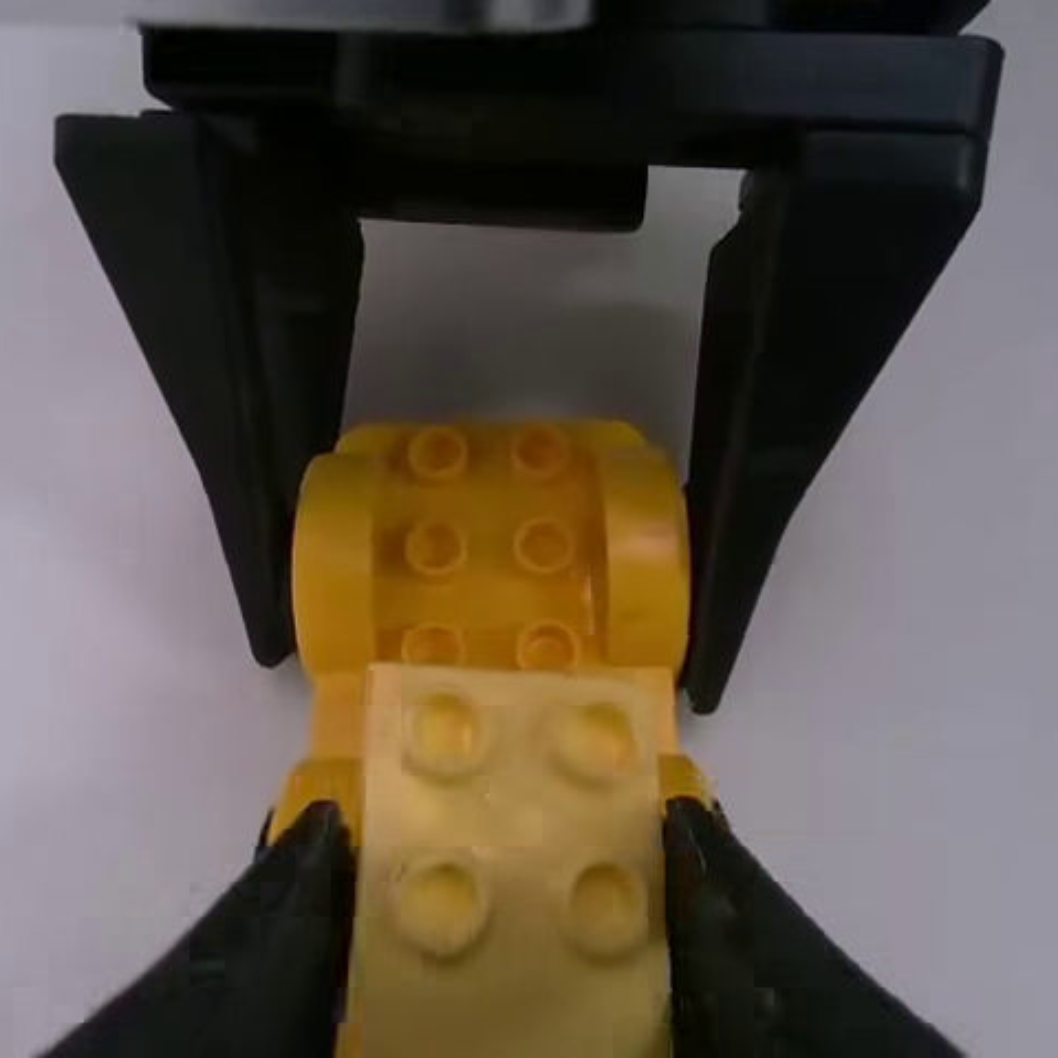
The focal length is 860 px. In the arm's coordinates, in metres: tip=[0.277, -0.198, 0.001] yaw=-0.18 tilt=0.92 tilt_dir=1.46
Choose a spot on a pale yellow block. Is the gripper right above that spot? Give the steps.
Pale yellow block: at (516, 851)
Spot straight below the gripper: (495, 849)
Offset right in the picture ~ 0.003 m
Offset up in the picture ~ 0.000 m
Picture right, in the arm's axes = (cos(yaw), sin(yaw)) = (cos(-0.18), sin(-0.18)) = (0.984, -0.179)
Picture up, in the arm's axes = (-sin(yaw), cos(yaw)) = (0.179, 0.984)
Move = offset right * picture right + offset up * picture up = 0.003 * (0.984, -0.179) + 0.000 * (0.179, 0.984) = (0.003, -0.001) m
New position = tip + move = (0.277, -0.198) + (0.003, -0.001) = (0.280, -0.199) m
Distance to move = sqrt(0.003**2 + (-0.001)**2) = 0.003 m
Lined up (within 0.02 m)? 0.003 < 0.02, so yes
